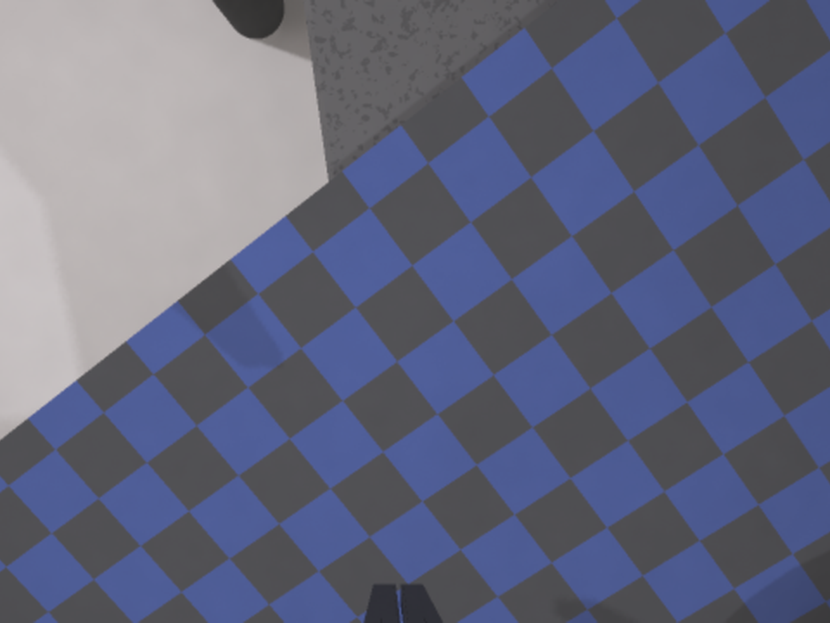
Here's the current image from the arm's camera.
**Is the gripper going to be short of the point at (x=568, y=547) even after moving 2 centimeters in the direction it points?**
Yes.

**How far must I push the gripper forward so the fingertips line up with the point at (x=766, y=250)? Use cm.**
4.3

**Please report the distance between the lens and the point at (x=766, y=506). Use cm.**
17.9

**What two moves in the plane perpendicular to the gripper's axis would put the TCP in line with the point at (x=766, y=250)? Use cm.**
10.4 right / 7.5 up

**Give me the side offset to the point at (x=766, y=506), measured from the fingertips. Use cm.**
11.4 right

